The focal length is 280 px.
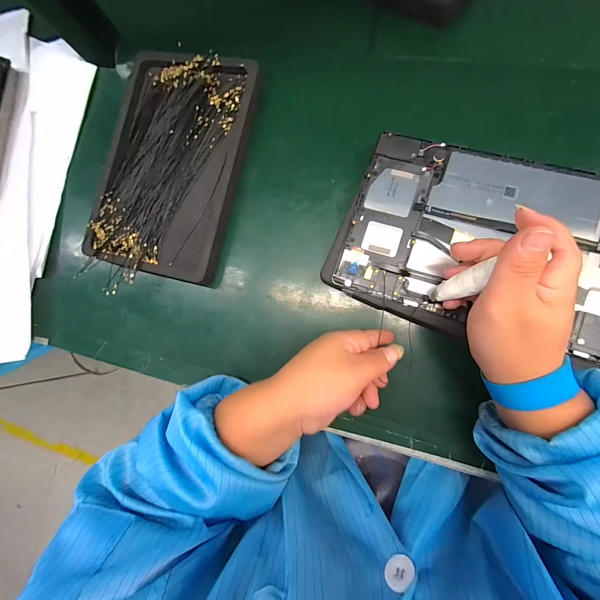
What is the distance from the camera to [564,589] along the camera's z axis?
0.172 metres

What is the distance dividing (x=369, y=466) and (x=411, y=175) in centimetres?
28.2

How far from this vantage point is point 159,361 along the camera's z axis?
31.2cm

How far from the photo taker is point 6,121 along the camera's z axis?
352 millimetres

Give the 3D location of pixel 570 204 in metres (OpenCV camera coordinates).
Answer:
(0.227, -0.080, 0.235)

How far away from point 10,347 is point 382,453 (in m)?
0.484

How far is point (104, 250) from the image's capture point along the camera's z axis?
31.1 centimetres

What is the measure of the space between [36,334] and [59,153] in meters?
0.241

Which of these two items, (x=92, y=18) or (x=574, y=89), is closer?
(x=574, y=89)

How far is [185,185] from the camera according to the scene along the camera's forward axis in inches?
12.13

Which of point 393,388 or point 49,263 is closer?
point 393,388

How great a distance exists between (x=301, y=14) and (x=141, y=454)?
18.29 inches

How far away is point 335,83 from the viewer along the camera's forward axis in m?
0.346

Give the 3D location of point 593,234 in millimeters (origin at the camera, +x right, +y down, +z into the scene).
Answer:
(240, -54, 229)

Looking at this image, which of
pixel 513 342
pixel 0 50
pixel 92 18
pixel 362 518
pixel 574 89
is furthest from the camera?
pixel 0 50

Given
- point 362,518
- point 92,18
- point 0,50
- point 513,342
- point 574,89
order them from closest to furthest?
point 513,342, point 362,518, point 574,89, point 92,18, point 0,50

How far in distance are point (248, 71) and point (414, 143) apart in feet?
0.635

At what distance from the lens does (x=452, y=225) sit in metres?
0.247

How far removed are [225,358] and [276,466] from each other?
0.120m

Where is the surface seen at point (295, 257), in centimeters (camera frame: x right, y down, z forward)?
(-0.5, -4.6, 30.0)

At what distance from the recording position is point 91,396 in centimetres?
119.6

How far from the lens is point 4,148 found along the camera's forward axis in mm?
355
